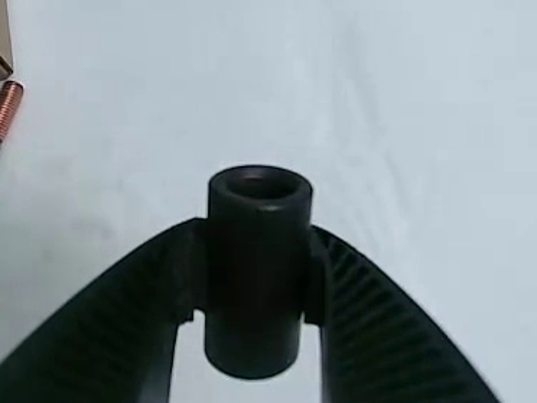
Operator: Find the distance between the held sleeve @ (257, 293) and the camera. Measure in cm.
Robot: about 12.8 centimetres
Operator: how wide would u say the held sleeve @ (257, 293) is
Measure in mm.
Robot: about 21 millimetres
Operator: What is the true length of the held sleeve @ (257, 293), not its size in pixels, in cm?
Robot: about 4.4 centimetres
